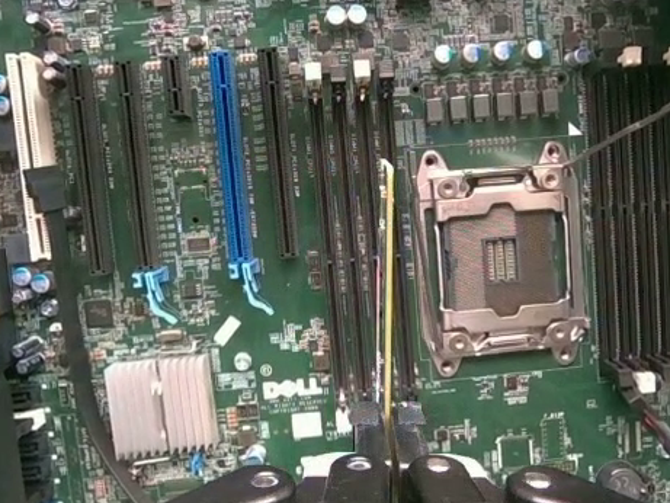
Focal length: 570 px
Q: Compute the depth of pixel <522, 231> in camera coordinates.
A: Pixel <522, 231> sits about 10.2in away.
Q: Please tell me the depth of pixel <234, 70> as seen from the camera.
A: Somewhere near 9.9in.
Q: Please give distance of pixel <273, 194> from pixel <398, 71>.
A: 3.1in
Q: What distance is pixel <441, 5> from the camera at?
A: Approximately 9.9in.
Q: What's the distance from my viewpoint to pixel <273, 194>?
A: Around 10.1in.
Q: Depth estimate for pixel <643, 349>, please.
A: 10.3in from the camera.
Q: Depth of pixel <398, 71> from the viewer?
A: I'd estimate 10.0in.
